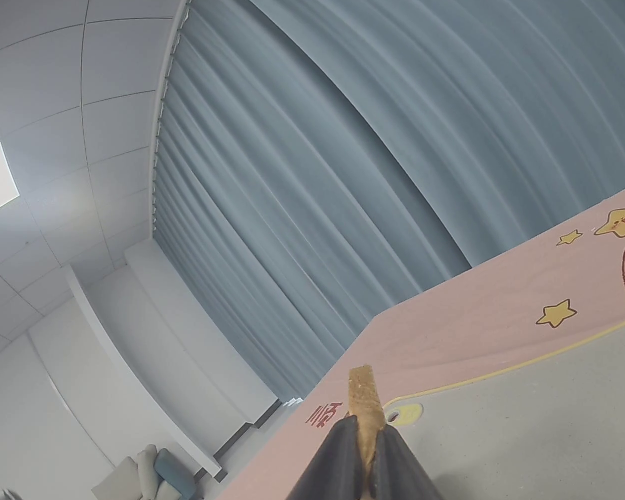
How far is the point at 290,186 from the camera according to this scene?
137.8 centimetres

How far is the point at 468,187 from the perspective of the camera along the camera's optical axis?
782 mm

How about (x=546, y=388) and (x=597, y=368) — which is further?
(x=546, y=388)

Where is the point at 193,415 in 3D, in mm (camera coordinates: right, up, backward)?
(-1563, -1948, -2745)

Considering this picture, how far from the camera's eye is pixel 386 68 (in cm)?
81.6

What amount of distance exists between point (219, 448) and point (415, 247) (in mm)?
3378

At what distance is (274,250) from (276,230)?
6.15 inches

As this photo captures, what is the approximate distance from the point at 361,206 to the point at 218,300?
2158mm

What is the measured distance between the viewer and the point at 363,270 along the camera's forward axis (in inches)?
49.28

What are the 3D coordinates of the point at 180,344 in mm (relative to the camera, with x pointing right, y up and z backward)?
(-1709, -1127, -3067)

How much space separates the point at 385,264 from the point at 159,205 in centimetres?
269.1

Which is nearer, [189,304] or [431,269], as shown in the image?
[431,269]

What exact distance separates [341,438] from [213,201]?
6.723ft

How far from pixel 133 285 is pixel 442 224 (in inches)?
144.71

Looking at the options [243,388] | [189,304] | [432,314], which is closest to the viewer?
[432,314]

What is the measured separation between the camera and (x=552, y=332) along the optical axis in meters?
0.142

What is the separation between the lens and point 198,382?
294.5cm

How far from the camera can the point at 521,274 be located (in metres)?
0.257

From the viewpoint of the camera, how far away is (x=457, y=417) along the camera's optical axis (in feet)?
0.481

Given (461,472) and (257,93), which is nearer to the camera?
(461,472)

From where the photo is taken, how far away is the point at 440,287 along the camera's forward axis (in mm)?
449

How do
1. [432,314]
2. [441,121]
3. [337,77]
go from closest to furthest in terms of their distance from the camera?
[432,314] → [441,121] → [337,77]

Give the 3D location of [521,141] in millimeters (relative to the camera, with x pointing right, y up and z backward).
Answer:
(616, 366, -622)
